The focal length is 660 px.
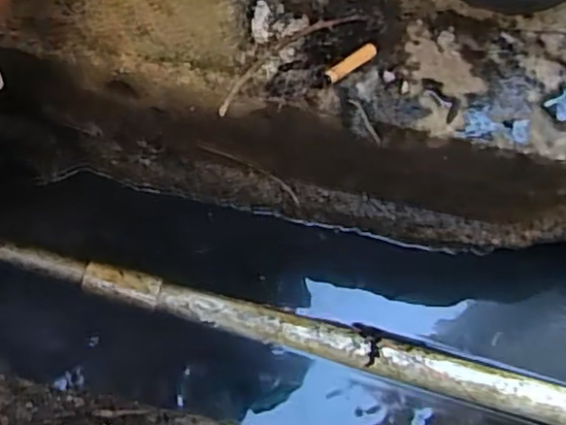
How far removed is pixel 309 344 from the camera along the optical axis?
433 millimetres

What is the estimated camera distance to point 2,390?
27.8 centimetres

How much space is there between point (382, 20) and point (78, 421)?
270 mm

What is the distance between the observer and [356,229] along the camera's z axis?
472 mm

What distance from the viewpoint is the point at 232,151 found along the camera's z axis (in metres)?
0.43

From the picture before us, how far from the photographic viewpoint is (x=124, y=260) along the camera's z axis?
45.1cm

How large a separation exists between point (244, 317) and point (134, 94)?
162mm

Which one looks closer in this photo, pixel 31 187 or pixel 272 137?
pixel 272 137

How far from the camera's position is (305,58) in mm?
371

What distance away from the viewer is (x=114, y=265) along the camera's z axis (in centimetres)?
43.7

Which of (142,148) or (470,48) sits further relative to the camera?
(142,148)

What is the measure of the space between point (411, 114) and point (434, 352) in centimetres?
16.0

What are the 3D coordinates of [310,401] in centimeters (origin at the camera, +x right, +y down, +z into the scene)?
(1.5, 12.0, 42.6)

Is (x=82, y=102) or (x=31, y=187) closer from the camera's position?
(x=82, y=102)

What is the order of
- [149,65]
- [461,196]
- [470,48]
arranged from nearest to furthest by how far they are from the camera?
[149,65]
[470,48]
[461,196]

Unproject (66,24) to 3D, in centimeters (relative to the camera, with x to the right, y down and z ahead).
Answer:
(-11.5, -10.0, 34.2)

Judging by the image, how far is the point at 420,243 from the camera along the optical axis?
47.4 cm

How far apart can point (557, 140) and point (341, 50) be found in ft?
0.39

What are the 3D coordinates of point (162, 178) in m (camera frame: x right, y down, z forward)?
(-0.083, -0.023, 0.449)

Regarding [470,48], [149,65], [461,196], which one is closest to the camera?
[149,65]

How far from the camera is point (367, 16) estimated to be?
39.2 centimetres

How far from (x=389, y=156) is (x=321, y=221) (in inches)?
3.47

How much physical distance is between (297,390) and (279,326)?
42 mm
